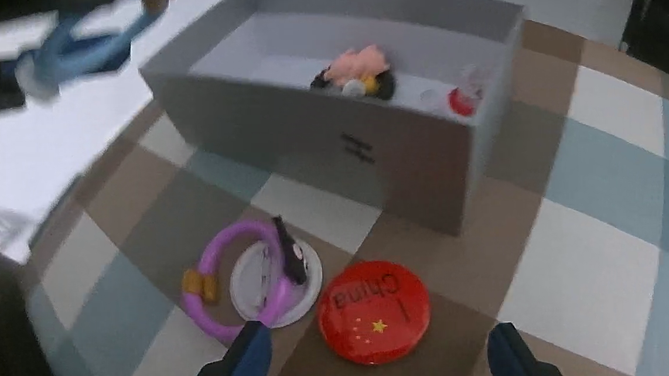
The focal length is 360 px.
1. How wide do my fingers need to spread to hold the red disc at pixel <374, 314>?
1.6 inches
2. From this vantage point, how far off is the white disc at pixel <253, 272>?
5.9 inches
